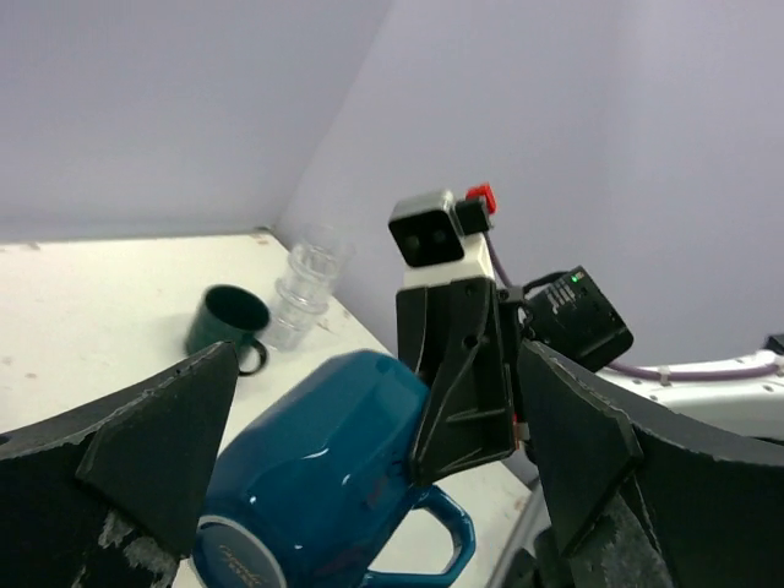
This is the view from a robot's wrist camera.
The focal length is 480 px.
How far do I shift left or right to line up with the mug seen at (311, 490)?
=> left: 0.9 in
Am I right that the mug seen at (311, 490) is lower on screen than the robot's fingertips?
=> yes
